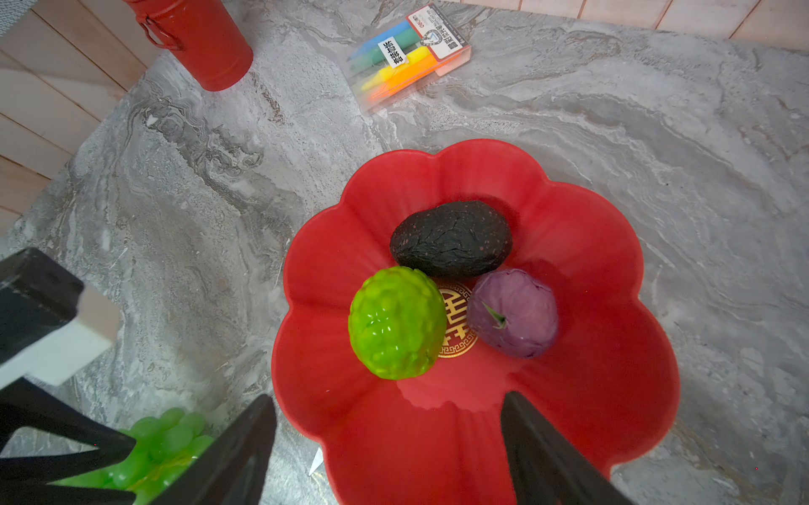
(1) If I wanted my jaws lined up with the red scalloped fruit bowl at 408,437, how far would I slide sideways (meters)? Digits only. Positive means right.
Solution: 0.013
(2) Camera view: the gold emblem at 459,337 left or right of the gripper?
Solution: right
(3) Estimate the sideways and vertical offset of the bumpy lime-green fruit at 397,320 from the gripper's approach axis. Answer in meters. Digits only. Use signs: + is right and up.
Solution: [0.004, -0.027]
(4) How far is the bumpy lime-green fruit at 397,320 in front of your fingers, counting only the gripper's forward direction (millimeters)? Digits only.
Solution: 76
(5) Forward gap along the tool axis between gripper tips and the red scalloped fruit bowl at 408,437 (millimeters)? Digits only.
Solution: 59
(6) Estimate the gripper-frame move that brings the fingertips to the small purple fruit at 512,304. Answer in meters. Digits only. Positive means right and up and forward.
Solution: [0.077, -0.022, 0.085]
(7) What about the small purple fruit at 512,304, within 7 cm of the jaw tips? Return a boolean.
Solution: False
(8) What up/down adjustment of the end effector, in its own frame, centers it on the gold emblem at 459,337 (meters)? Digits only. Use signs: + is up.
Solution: -0.075
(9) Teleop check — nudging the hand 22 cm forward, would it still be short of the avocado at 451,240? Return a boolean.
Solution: False
